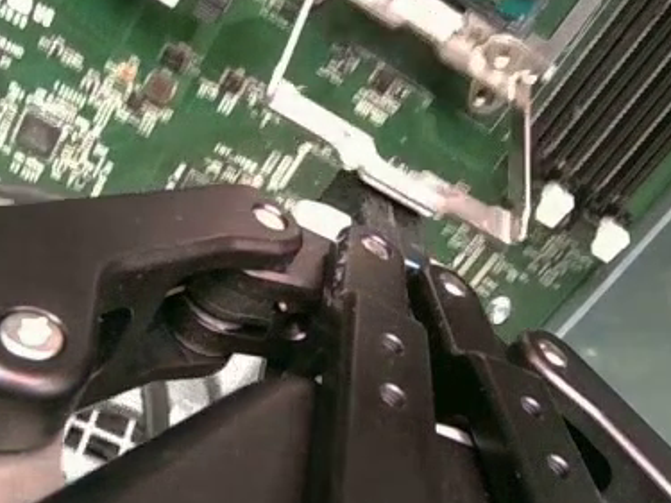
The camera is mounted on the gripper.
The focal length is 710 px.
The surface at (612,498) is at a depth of 10.4 centimeters.
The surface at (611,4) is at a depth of 18.6 centimeters.
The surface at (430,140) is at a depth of 20.4 centimeters.
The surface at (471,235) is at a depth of 21.3 centimeters.
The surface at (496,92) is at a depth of 19.5 centimeters.
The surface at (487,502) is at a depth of 8.4 centimeters.
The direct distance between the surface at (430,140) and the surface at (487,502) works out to 13.5 centimeters.
